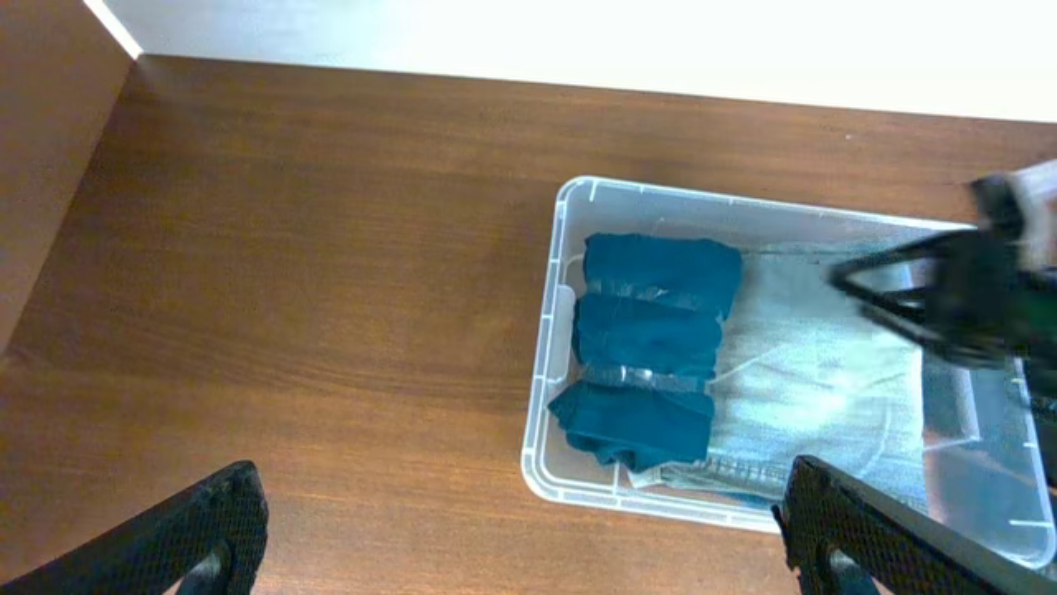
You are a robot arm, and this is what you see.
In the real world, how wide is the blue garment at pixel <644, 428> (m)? Roughly 0.064 meters.
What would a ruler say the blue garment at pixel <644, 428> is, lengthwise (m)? Roughly 0.123 meters.
